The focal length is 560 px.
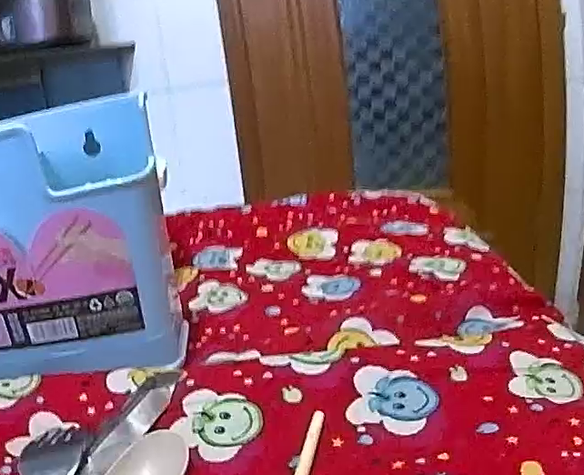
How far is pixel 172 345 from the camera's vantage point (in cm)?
28.6

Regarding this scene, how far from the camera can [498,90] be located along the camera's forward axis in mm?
1318

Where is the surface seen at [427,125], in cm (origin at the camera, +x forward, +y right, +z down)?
(138.6, 35.1, -29.2)

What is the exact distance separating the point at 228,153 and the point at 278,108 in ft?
0.65

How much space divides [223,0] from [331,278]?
117.7 centimetres

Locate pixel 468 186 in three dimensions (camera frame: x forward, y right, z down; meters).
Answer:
(1.411, 0.463, -0.141)

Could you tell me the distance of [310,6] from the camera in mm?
1321

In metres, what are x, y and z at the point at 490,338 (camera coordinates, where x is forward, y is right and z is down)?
(0.258, 0.098, 0.046)

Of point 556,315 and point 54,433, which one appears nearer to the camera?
point 54,433

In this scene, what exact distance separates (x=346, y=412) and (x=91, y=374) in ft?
0.41

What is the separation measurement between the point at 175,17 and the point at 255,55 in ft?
0.82

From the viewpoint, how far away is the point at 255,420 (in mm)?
218

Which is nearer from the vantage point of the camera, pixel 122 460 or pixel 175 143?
pixel 122 460

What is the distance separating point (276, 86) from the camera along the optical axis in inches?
55.26

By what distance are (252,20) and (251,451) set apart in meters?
1.32

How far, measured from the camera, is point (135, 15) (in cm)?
141.8

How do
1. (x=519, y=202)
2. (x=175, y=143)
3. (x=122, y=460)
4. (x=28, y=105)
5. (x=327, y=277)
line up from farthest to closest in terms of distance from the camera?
1. (x=175, y=143)
2. (x=519, y=202)
3. (x=28, y=105)
4. (x=327, y=277)
5. (x=122, y=460)

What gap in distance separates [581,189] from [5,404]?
1.43 m

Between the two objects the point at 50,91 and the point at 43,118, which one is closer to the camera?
the point at 43,118

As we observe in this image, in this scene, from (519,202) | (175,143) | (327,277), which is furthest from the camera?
(175,143)

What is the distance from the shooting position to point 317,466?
19.2 cm

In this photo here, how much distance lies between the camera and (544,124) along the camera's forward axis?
4.316 feet

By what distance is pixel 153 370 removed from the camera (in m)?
0.26
